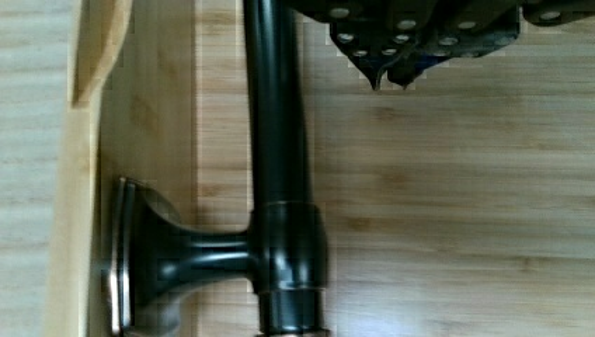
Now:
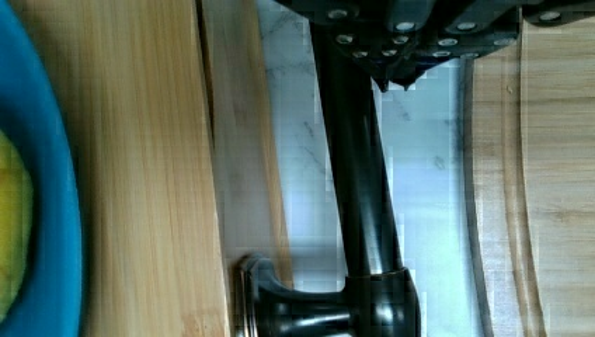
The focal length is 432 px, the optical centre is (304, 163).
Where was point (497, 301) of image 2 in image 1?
out of view
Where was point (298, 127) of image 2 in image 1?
out of view
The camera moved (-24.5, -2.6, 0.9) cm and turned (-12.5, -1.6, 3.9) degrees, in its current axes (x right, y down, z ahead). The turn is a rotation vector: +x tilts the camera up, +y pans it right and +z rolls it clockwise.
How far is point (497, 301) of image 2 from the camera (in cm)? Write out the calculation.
In image 1: out of view, so can't triangulate
Estimated depth ≈ 21.3 cm
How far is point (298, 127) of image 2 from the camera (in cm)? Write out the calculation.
In image 1: out of view, so can't triangulate
Estimated depth ≈ 23.7 cm
